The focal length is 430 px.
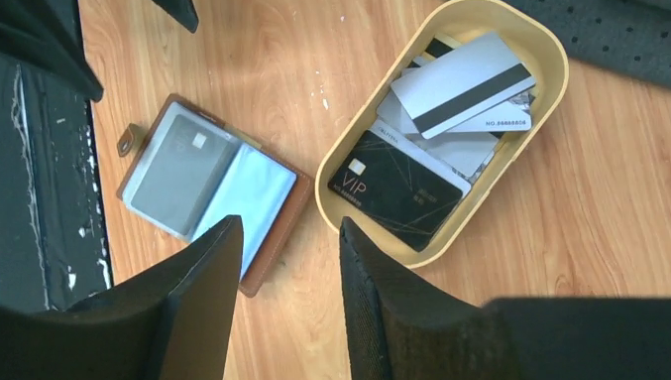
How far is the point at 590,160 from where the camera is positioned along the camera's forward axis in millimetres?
318

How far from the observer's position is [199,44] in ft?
1.161

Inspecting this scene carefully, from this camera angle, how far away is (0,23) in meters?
0.201

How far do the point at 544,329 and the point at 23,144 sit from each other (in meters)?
0.455

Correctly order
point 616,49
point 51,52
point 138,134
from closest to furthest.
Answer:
point 51,52 → point 616,49 → point 138,134

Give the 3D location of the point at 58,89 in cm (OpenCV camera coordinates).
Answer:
(-25.7, -9.3, 37.2)

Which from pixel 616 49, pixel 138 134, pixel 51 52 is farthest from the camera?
pixel 138 134

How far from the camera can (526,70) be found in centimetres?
30.3

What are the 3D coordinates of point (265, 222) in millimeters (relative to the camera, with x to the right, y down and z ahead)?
(-52, 24, 313)

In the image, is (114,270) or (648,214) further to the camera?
(114,270)

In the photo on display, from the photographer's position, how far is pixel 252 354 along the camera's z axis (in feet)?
1.148

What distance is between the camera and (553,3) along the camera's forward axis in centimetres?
30.6

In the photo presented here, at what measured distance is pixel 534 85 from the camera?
31.4cm

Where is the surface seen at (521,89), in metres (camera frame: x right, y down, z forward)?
(0.128, -0.070, 0.301)

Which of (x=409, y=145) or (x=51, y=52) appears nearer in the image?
(x=51, y=52)

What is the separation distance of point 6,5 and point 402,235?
10.95 inches

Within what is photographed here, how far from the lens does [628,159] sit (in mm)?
314

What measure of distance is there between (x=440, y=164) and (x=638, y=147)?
137mm

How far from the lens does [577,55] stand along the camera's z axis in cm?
30.8

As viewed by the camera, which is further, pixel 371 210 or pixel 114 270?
pixel 114 270

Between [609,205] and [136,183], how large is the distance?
35.8 centimetres

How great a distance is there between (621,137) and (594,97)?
3.4 centimetres

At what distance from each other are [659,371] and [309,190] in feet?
0.952
